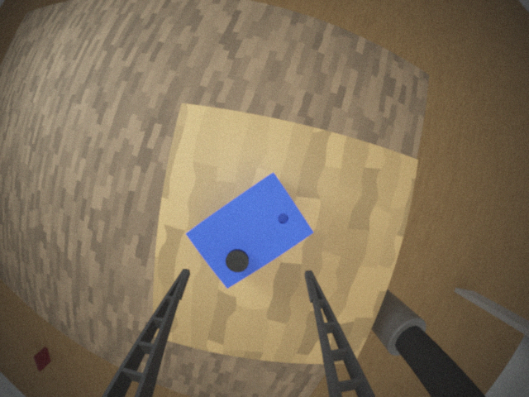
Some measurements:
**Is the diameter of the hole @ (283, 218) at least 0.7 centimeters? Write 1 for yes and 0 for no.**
1

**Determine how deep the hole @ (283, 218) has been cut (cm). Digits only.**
1.0

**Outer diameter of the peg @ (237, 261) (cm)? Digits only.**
2.5

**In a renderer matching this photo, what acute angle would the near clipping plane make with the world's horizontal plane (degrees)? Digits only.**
5

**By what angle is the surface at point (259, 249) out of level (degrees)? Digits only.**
0

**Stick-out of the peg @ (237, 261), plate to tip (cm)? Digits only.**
0.7

